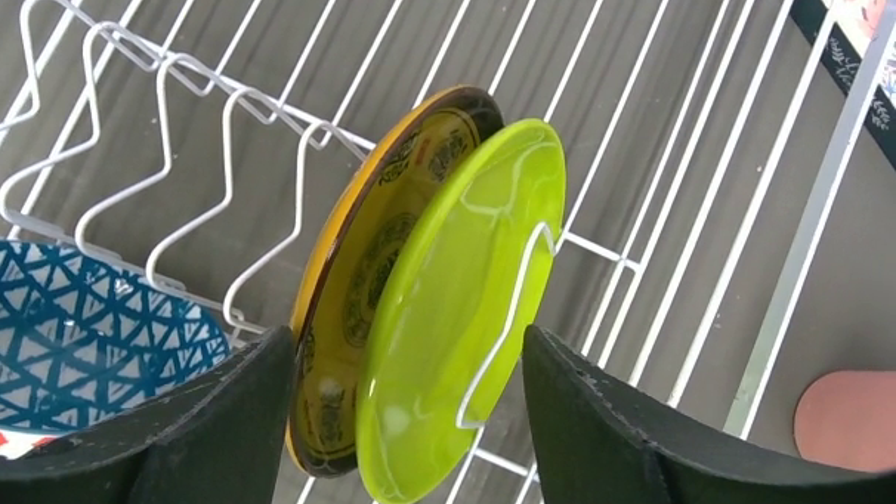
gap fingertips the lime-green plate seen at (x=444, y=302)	4 cm
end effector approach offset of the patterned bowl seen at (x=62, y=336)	5 cm
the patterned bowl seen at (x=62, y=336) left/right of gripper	left
